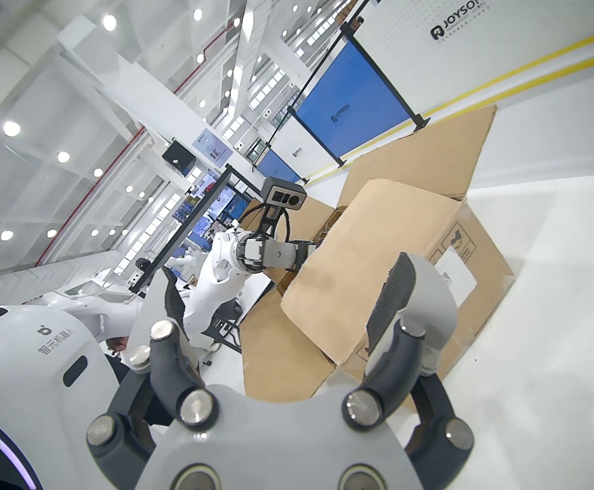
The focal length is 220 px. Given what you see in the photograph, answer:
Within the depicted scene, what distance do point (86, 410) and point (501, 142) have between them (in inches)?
81.87

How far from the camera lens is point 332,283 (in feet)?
0.989

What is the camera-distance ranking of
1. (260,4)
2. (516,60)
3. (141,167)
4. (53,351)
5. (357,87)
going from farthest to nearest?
(141,167), (260,4), (357,87), (516,60), (53,351)

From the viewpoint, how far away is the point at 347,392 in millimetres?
64

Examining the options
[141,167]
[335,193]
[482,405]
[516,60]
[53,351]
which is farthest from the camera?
[141,167]

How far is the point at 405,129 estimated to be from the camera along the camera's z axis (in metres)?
2.371

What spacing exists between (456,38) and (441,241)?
2163 millimetres

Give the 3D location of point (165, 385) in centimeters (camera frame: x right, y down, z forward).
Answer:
(-3.6, 4.0, 6.5)

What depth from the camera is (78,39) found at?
2.761 m

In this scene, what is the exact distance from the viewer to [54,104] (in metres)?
3.176

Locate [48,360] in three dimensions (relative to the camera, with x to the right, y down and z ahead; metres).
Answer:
(-0.341, 0.159, 0.297)

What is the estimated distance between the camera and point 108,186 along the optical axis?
4.597 m

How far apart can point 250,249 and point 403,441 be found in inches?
12.69

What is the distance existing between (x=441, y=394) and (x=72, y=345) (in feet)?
1.639

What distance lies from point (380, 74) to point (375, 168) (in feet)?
7.366

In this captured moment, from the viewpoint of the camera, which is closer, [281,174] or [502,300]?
[502,300]

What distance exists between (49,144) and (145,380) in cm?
542.6

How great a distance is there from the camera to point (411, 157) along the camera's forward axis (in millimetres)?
360

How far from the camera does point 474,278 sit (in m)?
0.270

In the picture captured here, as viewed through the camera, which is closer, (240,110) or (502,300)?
(502,300)

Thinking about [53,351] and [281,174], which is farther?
[281,174]

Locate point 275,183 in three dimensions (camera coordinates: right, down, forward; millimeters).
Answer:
(-22, -91, 333)

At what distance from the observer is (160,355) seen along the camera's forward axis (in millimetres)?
72
